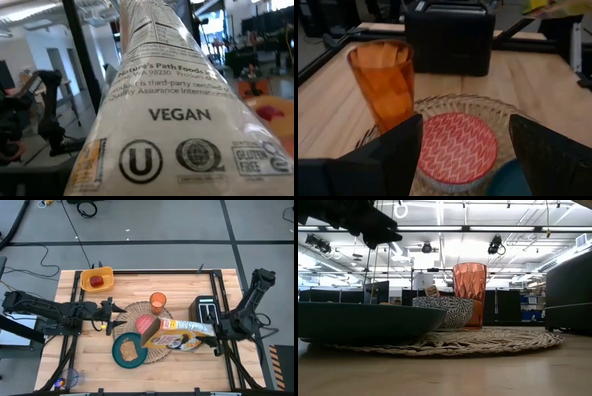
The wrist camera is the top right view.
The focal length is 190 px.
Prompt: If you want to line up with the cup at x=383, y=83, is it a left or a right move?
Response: left

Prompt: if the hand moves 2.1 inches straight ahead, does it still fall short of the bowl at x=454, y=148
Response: yes

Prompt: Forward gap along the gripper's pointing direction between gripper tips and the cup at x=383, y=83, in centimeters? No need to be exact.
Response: 14

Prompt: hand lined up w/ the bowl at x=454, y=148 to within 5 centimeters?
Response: no

